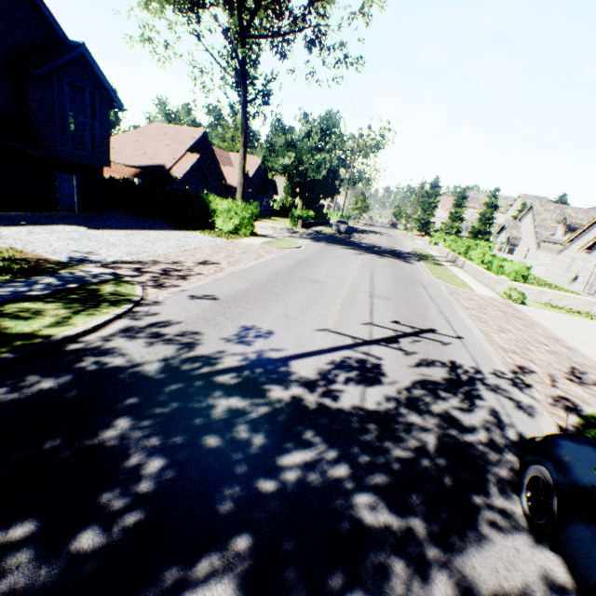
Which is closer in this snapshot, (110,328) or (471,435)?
(471,435)

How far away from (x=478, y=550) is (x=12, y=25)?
2417 centimetres

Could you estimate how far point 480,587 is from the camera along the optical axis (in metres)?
2.86

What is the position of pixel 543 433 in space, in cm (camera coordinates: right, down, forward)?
(437, 241, 530)

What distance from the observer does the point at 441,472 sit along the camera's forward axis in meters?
4.10

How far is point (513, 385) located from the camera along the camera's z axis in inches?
270

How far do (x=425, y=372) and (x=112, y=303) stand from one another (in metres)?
7.48

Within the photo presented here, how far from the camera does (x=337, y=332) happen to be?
7977 millimetres

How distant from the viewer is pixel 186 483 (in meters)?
3.33

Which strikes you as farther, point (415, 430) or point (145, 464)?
point (415, 430)

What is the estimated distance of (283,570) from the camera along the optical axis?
271 centimetres

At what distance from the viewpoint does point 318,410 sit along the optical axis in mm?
4887

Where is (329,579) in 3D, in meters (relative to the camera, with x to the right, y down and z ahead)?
(0.28, 2.56, 2.70)

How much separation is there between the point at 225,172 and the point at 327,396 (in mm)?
36107

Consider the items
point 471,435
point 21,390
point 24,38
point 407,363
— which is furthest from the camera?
point 24,38

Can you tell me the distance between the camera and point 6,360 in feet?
15.1

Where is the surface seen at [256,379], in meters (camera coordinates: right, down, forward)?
(-0.75, 1.48, 5.39)

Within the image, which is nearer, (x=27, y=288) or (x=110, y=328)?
(x=110, y=328)

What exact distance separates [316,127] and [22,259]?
37982 mm

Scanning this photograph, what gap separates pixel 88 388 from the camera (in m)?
4.47

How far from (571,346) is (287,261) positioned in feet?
39.1

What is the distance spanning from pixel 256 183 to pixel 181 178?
1978 cm

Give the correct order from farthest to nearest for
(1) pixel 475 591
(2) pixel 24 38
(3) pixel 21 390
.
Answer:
(2) pixel 24 38
(3) pixel 21 390
(1) pixel 475 591
